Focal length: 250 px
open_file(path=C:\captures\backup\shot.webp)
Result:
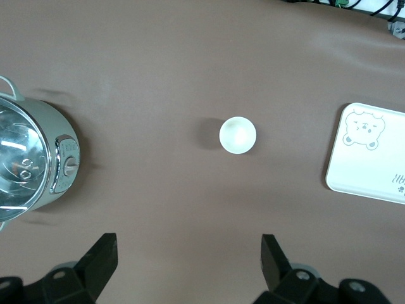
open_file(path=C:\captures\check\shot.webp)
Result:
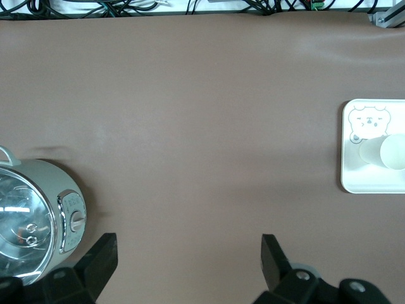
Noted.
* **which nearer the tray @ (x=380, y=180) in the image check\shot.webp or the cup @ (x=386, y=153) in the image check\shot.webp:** the cup
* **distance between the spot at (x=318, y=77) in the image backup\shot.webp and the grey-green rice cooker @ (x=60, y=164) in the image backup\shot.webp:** 60.1 centimeters
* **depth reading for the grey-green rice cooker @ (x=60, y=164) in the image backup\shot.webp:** 47.2 centimeters
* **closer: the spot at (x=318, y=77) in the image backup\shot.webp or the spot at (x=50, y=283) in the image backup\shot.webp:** the spot at (x=50, y=283) in the image backup\shot.webp
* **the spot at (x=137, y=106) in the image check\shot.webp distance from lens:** 56.6 centimeters
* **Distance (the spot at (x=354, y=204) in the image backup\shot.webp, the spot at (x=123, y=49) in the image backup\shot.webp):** 68.2 centimeters
